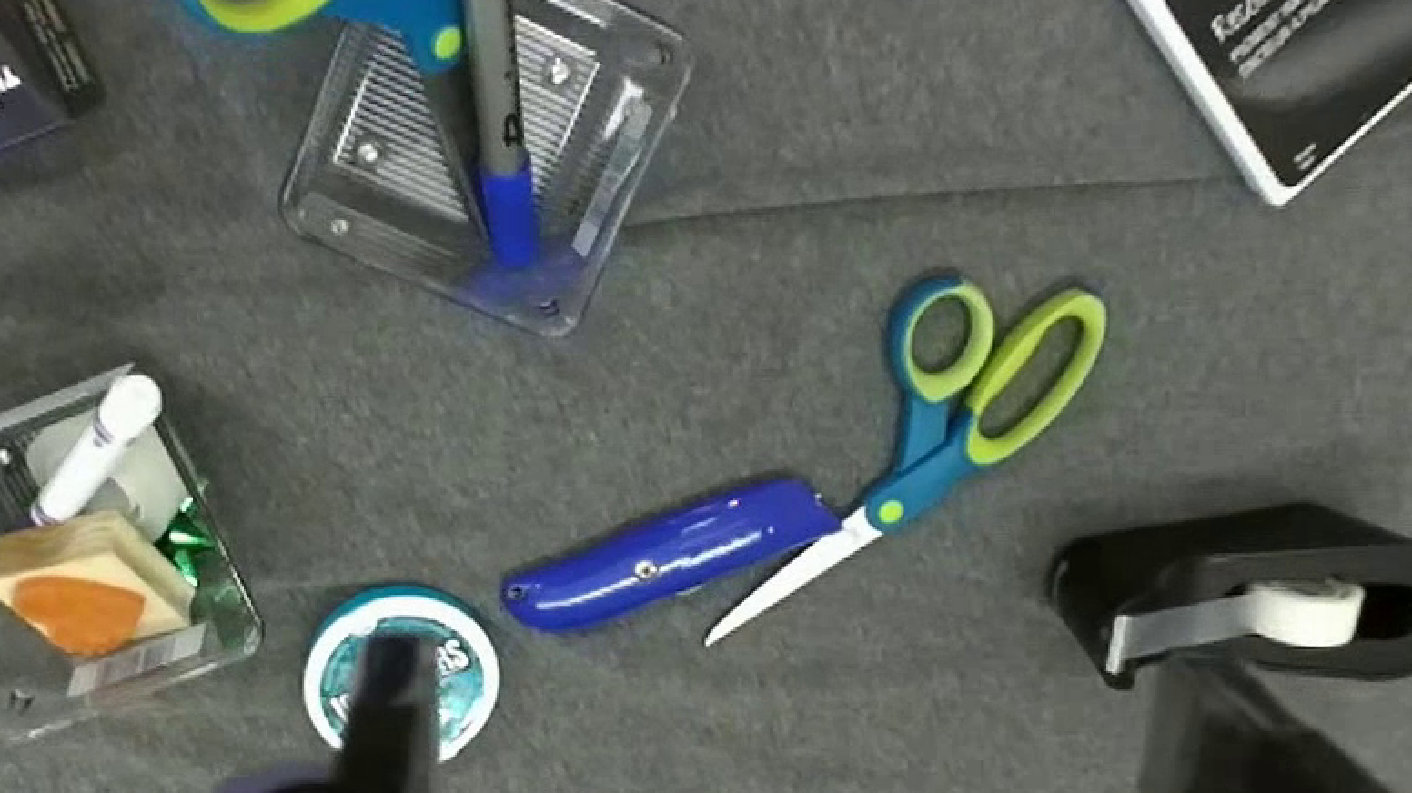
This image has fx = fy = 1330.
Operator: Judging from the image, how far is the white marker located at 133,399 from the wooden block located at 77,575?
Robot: 8.0 centimetres
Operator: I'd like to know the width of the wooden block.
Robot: 5.5 centimetres wide.
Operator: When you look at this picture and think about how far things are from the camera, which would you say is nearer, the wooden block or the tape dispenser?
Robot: Looks like the wooden block.
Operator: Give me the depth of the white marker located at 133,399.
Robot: 39.7 centimetres from the camera.
